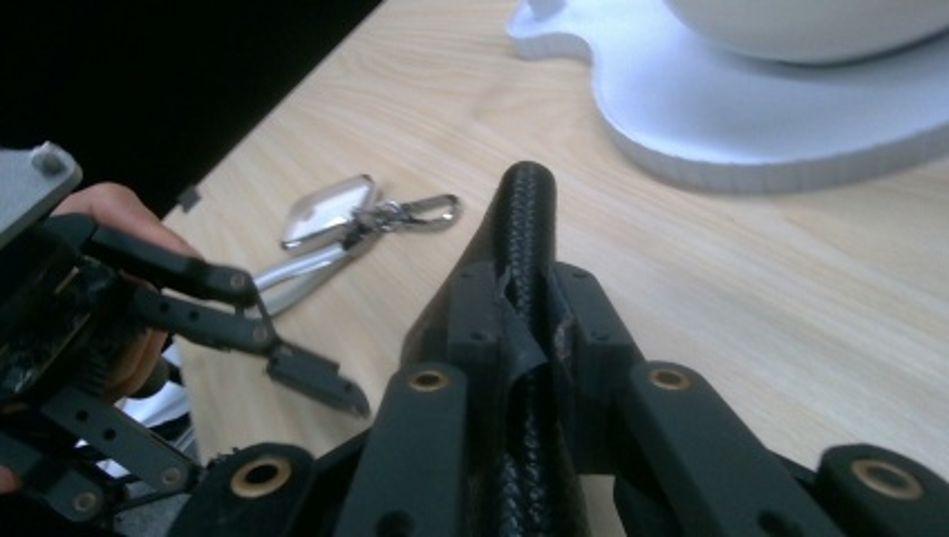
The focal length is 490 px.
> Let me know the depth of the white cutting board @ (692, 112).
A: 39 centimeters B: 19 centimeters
B
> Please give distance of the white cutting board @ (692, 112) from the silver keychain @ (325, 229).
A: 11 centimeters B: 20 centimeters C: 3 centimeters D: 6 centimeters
B
